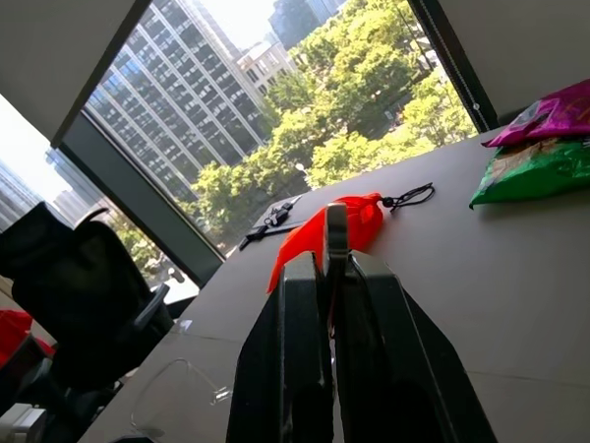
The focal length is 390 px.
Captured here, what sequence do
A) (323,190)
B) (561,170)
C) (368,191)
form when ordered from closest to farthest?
(561,170)
(368,191)
(323,190)

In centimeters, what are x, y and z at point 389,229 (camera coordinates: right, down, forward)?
(12.9, 1.3, 52.9)

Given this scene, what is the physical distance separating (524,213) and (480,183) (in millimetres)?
68

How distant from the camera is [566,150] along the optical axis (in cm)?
38.0

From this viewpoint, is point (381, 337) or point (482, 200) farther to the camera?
point (482, 200)

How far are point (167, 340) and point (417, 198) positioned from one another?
51.9 centimetres

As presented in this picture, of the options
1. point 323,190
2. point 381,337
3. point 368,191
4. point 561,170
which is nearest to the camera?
point 381,337

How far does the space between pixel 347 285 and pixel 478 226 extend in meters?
0.393

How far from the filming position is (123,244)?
1.027 metres

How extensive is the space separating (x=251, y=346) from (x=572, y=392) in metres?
0.275

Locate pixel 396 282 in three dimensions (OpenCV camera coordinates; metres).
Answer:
(0.020, 0.012, 0.076)

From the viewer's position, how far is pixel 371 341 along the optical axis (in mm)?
67

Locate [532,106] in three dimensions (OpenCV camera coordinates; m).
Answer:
(0.277, -0.134, 0.458)

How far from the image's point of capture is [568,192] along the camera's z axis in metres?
0.384

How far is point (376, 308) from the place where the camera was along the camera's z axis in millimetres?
69

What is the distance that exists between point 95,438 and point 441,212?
1.997 feet

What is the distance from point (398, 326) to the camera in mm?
66

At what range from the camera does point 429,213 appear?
0.502m

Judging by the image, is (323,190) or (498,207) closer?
(498,207)

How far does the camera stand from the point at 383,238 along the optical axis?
1.721 ft

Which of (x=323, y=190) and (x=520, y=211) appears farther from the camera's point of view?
(x=323, y=190)

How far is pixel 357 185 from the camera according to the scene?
0.738 metres

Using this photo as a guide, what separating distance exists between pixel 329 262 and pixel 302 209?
0.758 meters
